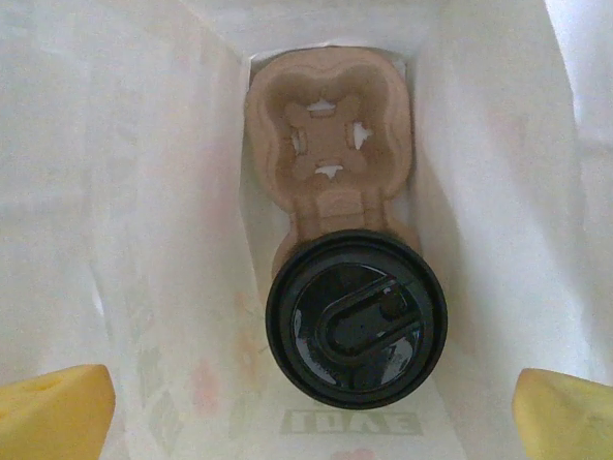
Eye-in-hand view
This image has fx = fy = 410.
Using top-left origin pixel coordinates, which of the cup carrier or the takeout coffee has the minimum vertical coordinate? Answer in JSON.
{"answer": "the cup carrier"}
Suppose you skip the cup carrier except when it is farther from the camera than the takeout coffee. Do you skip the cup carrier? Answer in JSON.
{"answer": "no"}
